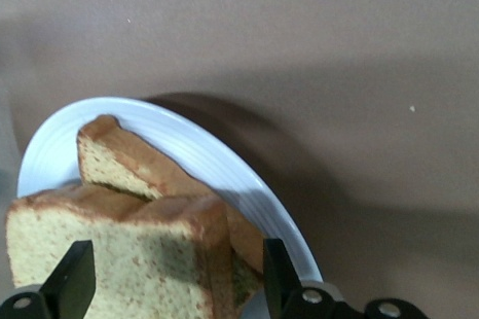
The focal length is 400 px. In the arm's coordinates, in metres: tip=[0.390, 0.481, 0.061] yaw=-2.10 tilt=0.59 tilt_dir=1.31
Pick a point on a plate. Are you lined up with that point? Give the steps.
Plate: at (200, 153)
Going straight down, the gripper lands at: (178, 253)
Offset right in the picture ≈ -0.004 m
Offset up in the picture ≈ 0.035 m
Picture right, in the arm's axes = (cos(yaw), sin(yaw)) = (cos(-2.10), sin(-2.10)) = (-0.505, -0.863)
Picture up, in the arm's axes = (-sin(yaw), cos(yaw)) = (0.863, -0.505)
Move = offset right × picture right + offset up × picture up = -0.004 × (-0.505, -0.863) + 0.035 × (0.863, -0.505) = (0.032, -0.014) m
New position = tip + move = (0.390, 0.481) + (0.032, -0.014) = (0.422, 0.467) m
Distance to move = √(0.032² + (-0.014)²) = 0.035 m
Lined up (within 0.02 m)? 0.035 ≥ 0.02, so no
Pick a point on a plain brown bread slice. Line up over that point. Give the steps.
Plain brown bread slice: at (162, 299)
Going straight down, the gripper lands at: (178, 253)
Offset right in the picture ≈ -0.001 m
Offset up in the picture ≈ -0.016 m
Picture right, in the arm's axes = (cos(yaw), sin(yaw)) = (cos(-2.10), sin(-2.10)) = (-0.505, -0.863)
Picture up, in the arm's axes = (-sin(yaw), cos(yaw)) = (0.863, -0.505)
Move = offset right × picture right + offset up × picture up = -0.001 × (-0.505, -0.863) + (-0.016) × (0.863, -0.505) = (-0.013, 0.009) m
New position = tip + move = (0.390, 0.481) + (-0.013, 0.009) = (0.377, 0.490) m
Distance to move = √((-0.013)² + 0.009²) = 0.016 m
Lined up to begin with (within 0.02 m)? 0.016 < 0.02, so yes
